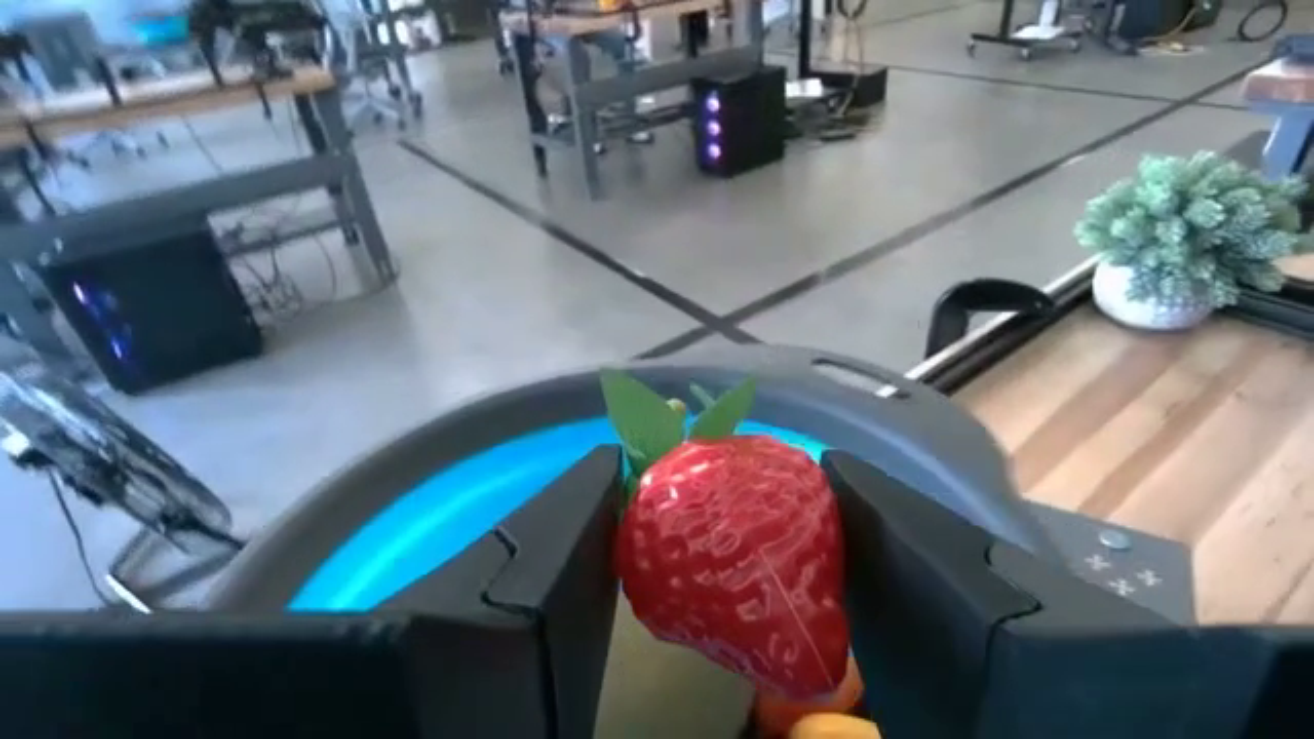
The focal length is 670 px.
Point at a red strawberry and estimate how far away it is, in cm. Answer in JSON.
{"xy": [727, 536], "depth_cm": 8.1}
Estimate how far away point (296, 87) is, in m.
2.388
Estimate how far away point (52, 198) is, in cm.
270.0
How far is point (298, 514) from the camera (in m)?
0.179
